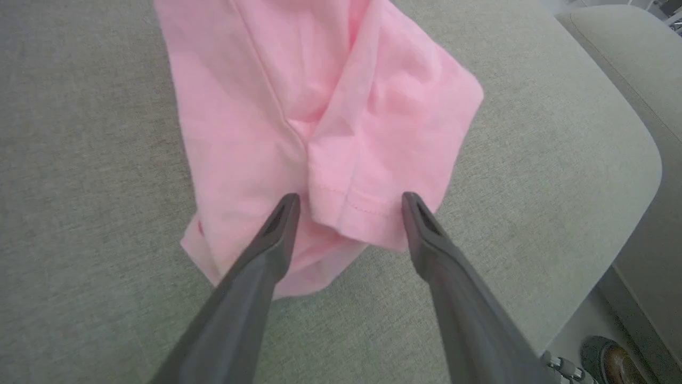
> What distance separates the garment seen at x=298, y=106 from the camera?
113mm from the camera.
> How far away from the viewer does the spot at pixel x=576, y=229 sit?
208mm.
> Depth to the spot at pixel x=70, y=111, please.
Depth: 128mm.
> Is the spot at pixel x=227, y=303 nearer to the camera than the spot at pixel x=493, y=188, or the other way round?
The spot at pixel x=227, y=303.
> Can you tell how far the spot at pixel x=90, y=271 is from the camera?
Approximately 108mm.
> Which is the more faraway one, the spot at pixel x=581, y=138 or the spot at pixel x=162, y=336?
The spot at pixel x=581, y=138, I'd say.
